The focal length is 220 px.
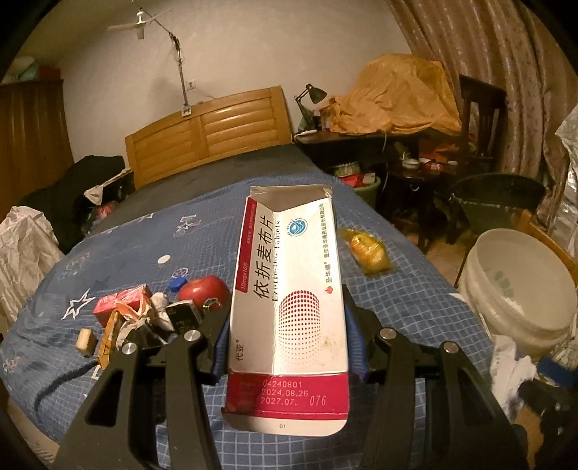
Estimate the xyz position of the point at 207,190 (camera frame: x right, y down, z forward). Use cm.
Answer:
(-40.7, -23.7, 101.0)

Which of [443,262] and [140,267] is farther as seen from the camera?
[443,262]

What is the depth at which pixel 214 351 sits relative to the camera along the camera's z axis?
0.227ft

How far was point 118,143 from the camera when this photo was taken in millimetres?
1491

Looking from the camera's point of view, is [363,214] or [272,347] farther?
[363,214]

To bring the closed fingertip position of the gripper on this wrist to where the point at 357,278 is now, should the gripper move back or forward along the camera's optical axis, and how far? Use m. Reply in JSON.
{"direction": "forward", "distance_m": 0.176}

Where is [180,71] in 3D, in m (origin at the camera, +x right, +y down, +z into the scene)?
(-0.948, -1.434, 1.311)

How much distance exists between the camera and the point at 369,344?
69mm

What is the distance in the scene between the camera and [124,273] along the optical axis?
0.474 metres

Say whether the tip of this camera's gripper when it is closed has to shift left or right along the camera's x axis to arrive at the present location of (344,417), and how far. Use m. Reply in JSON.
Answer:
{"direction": "right", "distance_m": 0.020}

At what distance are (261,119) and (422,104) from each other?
1.222m

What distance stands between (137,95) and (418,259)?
91.23 inches

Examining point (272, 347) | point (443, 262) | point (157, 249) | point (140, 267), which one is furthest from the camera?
point (443, 262)

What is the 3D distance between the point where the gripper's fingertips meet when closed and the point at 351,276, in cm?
20.6

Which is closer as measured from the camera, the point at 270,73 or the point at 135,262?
the point at 135,262

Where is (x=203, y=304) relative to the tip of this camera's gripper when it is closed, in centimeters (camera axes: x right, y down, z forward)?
(-11.7, 5.3, 14.2)

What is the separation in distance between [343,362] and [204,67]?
83.14 inches

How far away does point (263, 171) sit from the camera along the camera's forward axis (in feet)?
3.553

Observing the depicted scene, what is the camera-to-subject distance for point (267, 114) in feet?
5.248

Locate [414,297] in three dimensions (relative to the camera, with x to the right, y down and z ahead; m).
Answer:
(0.162, 0.077, 0.253)

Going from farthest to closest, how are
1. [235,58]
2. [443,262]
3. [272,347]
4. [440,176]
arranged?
[235,58] > [443,262] > [440,176] > [272,347]

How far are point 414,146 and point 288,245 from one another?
1479mm

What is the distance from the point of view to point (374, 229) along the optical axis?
1.366 ft

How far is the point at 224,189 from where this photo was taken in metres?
0.882

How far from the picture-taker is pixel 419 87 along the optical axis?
0.988m

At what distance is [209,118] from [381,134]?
1333mm

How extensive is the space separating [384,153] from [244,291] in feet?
4.614
